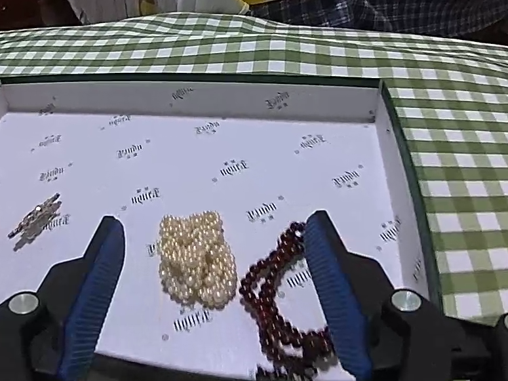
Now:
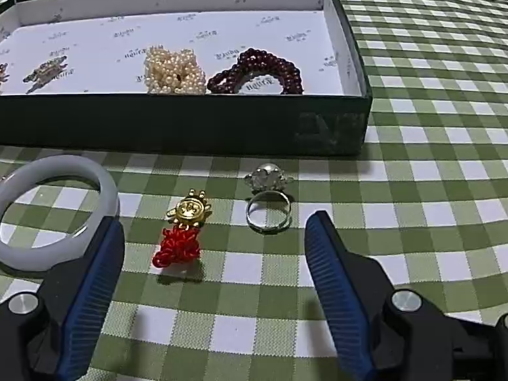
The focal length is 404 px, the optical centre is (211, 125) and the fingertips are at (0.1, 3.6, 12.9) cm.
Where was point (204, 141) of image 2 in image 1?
out of view
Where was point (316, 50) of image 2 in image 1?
[371, 208]
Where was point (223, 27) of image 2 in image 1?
[254, 154]
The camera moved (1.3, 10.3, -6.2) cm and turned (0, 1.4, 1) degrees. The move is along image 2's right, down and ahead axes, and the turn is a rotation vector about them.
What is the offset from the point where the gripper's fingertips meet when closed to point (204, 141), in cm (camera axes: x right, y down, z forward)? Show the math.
Match in image 1: out of view, so can't triangulate
Depth ~ 20.3 cm
Right of the camera = (x - centre x) * depth / focal length = (204 - 211) * 20.3 / 404 = -0.4 cm
Down from the camera = (y - centre y) * depth / focal length = (141 - 125) * 20.3 / 404 = 0.8 cm
From the fingertips = (right, down, depth) - fingertips = (-0.4, 0.8, 20.3) - (0.1, 3.6, 12.9) = (-0.5, -2.8, 7.4) cm
Between the fingers? no
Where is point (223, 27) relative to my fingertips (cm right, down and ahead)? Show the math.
Match in image 1: (254, 154)
Lens distortion: small
With the camera's turn undone = (254, 154) rotated by (0, -1.4, -1) degrees = (245, 153)
Disparity in y = 153 - 27 = 126 px
Pixels from centre = 153 - 125 = 28 px
Depth = (focal length * move down - pixels from centre * move ahead) / disparity = (404 * 10.3 - 28 * (-6.2)) / 126 = (4161.2 - (-173.6)) / 126 = 4334.8 / 126 = 34.4 cm
Right of the camera ~ 1.0 cm
Down from the camera ~ -8.6 cm
From the fingertips = (right, down, depth) - fingertips = (1.0, -8.6, 34.4) - (0.1, 3.6, 12.9) = (0.9, -12.2, 21.5) cm
Between the fingers? no
